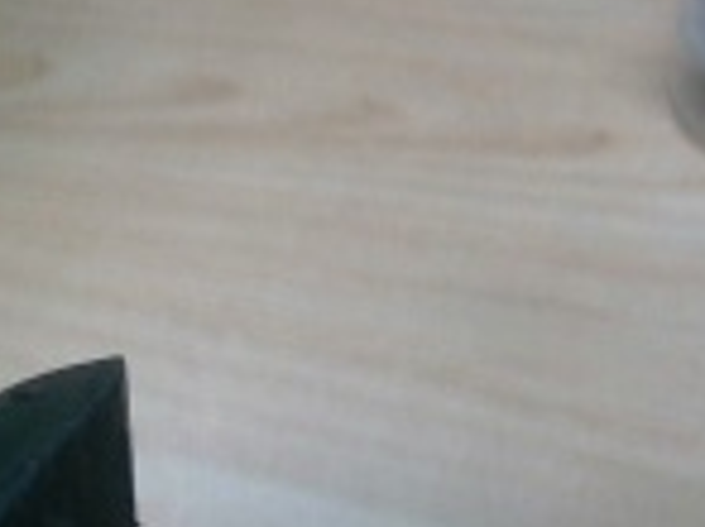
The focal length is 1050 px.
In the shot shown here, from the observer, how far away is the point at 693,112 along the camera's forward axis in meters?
0.206

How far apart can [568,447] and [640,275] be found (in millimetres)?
40

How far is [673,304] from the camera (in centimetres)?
18.0

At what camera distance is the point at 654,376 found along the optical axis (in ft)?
0.556

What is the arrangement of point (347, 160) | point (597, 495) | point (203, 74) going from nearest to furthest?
1. point (597, 495)
2. point (347, 160)
3. point (203, 74)

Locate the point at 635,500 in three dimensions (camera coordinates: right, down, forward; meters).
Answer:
(0.043, 0.036, 0.154)

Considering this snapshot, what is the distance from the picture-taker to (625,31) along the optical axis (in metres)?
0.237

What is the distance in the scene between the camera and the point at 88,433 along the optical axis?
8.6 cm

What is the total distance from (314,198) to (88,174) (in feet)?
0.166

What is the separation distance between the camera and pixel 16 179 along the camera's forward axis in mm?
229

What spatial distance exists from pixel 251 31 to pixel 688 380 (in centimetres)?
14.0

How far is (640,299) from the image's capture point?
181 mm

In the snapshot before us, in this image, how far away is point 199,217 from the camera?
21.2cm

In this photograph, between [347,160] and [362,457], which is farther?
[347,160]

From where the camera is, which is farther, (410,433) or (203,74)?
(203,74)

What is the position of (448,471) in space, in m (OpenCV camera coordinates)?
(0.015, 0.033, 0.162)

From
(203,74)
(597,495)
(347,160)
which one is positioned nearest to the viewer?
(597,495)

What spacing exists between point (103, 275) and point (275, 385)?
0.047 metres

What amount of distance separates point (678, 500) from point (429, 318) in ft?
0.179

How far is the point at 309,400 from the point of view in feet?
0.577

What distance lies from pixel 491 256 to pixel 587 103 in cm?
4.8

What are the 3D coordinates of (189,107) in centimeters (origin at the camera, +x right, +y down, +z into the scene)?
(-3.6, -3.4, 23.9)
